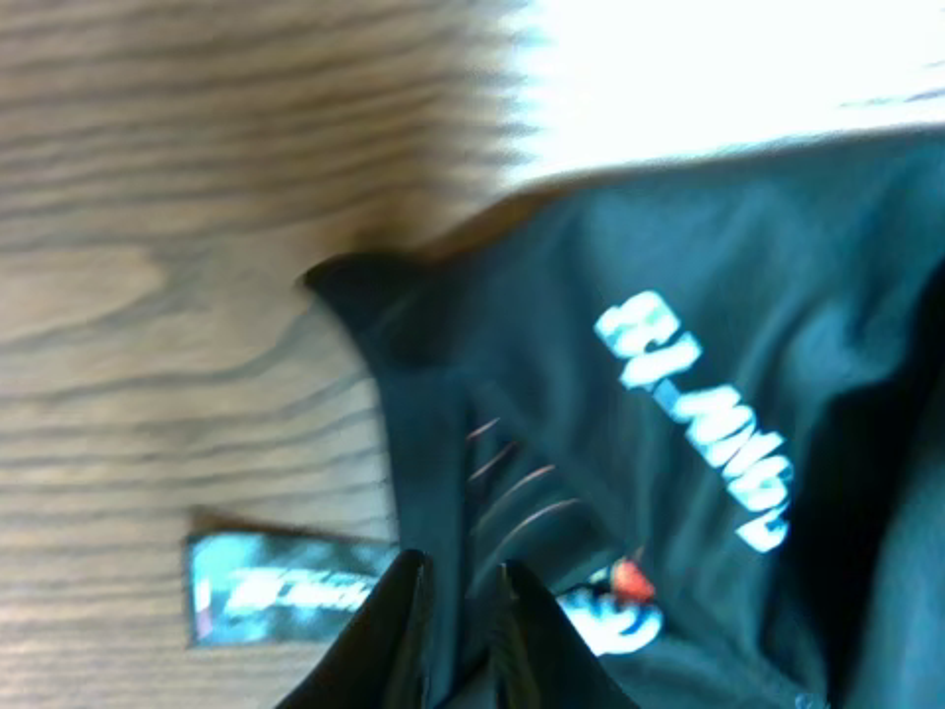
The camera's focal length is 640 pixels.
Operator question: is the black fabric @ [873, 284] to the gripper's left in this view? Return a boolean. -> False
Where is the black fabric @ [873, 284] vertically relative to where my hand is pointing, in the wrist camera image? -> Up: 3.4 cm.
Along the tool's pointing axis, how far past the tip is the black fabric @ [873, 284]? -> 3.7 cm.
